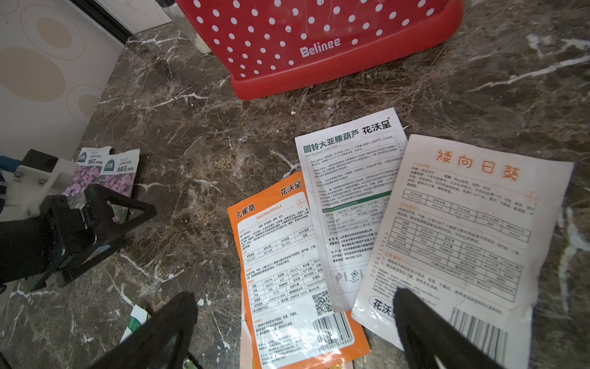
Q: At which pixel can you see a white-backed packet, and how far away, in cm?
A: x=351, y=191, 21 centimeters
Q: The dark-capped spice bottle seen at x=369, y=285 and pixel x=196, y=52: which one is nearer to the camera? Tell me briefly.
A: I can't find the dark-capped spice bottle in this picture.
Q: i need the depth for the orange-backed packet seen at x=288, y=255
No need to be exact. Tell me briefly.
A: The orange-backed packet seen at x=288, y=255 appears at a camera distance of 21 centimeters.
